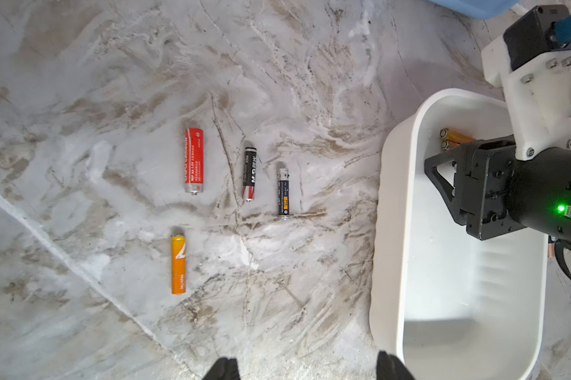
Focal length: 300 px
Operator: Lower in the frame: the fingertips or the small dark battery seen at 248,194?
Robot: The fingertips are lower in the frame.
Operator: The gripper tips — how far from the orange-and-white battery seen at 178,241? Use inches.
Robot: It's 6.8 inches.
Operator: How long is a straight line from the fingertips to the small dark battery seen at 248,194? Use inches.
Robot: 6.8 inches in a straight line.
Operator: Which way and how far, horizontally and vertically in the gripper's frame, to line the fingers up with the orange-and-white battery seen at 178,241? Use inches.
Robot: The gripper should go 4.0 inches to the left and 1.6 inches down.
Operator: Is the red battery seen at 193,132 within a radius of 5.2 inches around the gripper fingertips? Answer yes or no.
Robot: no
